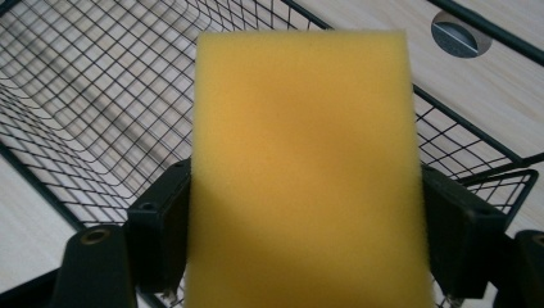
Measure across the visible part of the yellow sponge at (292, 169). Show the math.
Real size ≈ 6.8 cm
Opposite edges: (193, 169), (420, 169)
Size in pixels = 420 - 193 = 227 px
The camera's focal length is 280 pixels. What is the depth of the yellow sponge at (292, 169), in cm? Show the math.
Distance = focal length · real size / size in pixels = 280 · 6.8 / 227 = 8.4 cm
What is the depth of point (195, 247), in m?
0.080
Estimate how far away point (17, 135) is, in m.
0.214
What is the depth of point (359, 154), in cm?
8.3
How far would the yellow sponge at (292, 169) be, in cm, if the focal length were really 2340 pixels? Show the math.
Distance = focal length · real size / size in pixels = 2340 · 6.8 / 227 = 70.1 cm
